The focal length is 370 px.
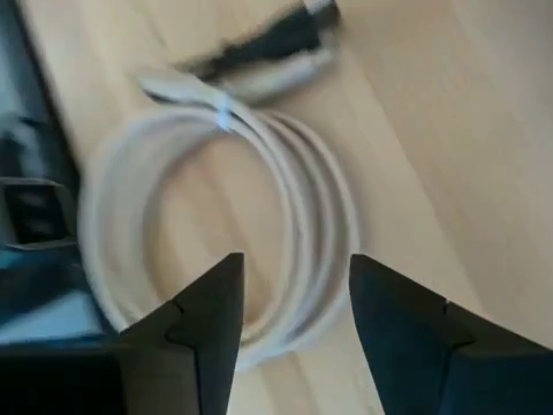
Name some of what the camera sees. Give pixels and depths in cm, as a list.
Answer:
- coil (212, 198): 21.8 cm

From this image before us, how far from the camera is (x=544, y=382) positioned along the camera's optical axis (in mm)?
43

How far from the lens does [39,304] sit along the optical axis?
24.2 centimetres

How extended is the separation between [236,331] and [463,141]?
13.9 centimetres

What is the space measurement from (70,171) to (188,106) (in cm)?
10.8

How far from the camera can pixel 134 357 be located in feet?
0.118

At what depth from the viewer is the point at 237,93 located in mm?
206

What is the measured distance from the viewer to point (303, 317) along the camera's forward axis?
191 millimetres

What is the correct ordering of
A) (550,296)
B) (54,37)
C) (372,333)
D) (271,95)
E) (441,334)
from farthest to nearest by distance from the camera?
(54,37), (271,95), (550,296), (372,333), (441,334)

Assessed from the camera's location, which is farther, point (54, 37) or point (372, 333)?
point (54, 37)

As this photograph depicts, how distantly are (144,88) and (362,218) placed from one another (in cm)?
15.6

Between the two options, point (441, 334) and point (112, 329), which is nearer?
point (441, 334)

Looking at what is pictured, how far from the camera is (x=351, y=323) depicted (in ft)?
0.628

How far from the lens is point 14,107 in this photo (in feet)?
0.892

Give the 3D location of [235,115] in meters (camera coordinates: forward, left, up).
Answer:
(0.196, 0.022, 0.048)

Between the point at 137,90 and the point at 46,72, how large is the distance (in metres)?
0.086

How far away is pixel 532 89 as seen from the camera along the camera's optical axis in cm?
16.3

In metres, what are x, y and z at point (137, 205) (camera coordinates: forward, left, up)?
(0.223, 0.084, 0.001)
